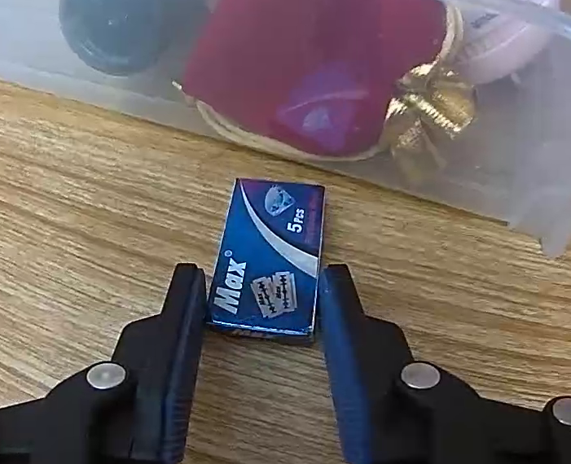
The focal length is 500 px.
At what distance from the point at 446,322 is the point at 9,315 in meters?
0.124

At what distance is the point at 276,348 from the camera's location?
0.420 feet

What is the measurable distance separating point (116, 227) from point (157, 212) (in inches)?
0.54

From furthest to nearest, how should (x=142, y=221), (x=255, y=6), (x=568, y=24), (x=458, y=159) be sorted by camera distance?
(x=142, y=221), (x=458, y=159), (x=255, y=6), (x=568, y=24)

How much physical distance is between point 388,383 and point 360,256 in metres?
0.064

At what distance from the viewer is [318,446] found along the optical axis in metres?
0.114

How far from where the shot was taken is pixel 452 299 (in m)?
0.134

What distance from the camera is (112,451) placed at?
68mm

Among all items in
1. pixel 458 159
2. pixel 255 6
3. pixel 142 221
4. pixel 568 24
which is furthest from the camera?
pixel 142 221

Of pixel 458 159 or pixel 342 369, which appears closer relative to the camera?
pixel 342 369

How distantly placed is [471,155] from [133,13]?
97 millimetres

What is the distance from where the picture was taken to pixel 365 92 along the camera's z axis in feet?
0.390

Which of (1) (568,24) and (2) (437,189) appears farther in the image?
(2) (437,189)

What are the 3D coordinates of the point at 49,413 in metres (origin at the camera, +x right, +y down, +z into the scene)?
(-0.035, 0.029, 0.068)

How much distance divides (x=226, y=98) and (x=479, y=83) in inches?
2.88

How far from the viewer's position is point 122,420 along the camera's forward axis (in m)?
0.073

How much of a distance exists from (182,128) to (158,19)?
49mm

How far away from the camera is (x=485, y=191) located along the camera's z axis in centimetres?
13.4

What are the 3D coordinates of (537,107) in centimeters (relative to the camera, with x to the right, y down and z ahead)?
(5.7, -2.6, 10.0)

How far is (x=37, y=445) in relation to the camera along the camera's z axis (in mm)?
61

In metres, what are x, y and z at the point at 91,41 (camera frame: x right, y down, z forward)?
(-0.060, -0.058, 0.139)

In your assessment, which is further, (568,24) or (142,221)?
(142,221)

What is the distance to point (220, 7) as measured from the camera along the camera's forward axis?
11.0 centimetres
